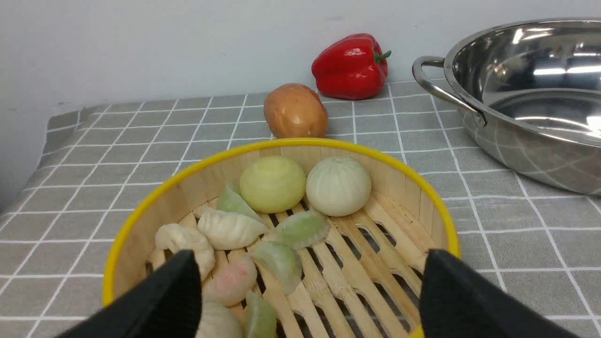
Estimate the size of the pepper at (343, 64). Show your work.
Physical size ≈ 8.9 cm
Opposite edges: (313, 61), (387, 70)
Size in the image = sqrt((387 - 313)^2 + (70 - 61)^2) = 75 px
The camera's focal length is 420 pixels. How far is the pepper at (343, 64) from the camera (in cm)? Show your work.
Distance = focal length * physical size / size in the image = 420 * 8.9 / 75 = 49.8 cm
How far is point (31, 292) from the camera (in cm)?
33.0
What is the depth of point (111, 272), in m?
0.267
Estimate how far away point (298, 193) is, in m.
0.346
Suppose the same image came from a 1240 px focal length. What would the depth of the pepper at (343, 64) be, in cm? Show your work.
Distance = focal length * physical size / size in the image = 1240 * 8.9 / 75 = 147.1 cm
